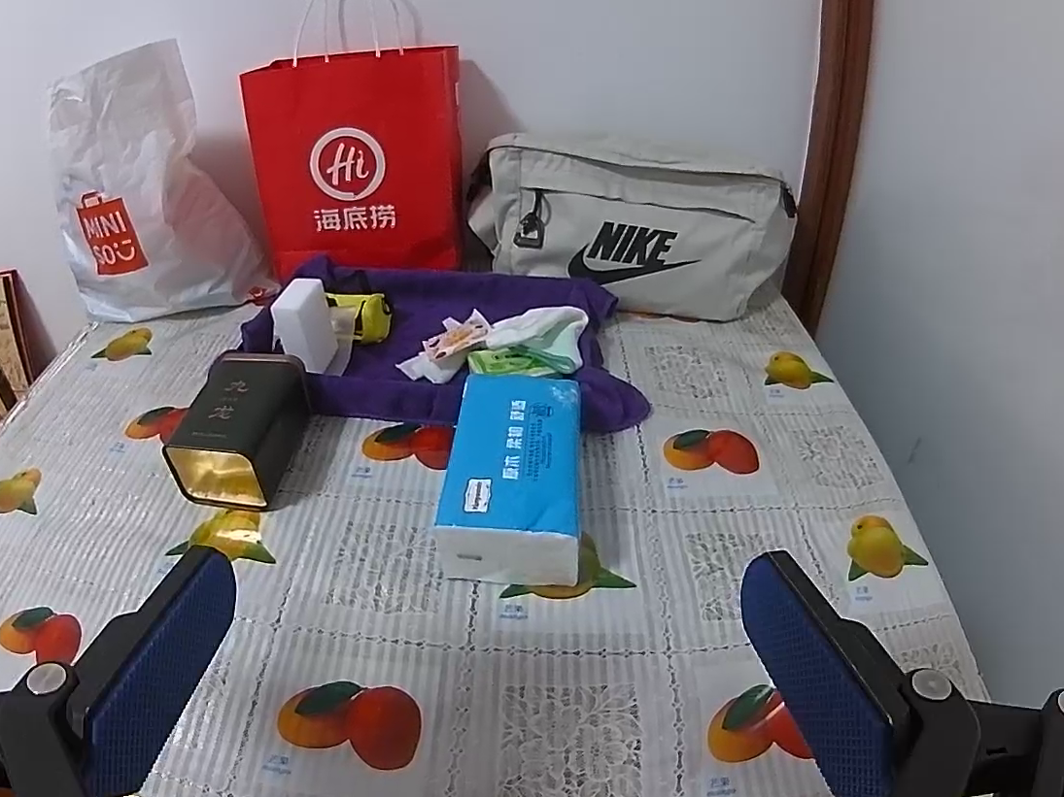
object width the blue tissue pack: 3.4 in
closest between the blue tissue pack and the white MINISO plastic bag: The blue tissue pack
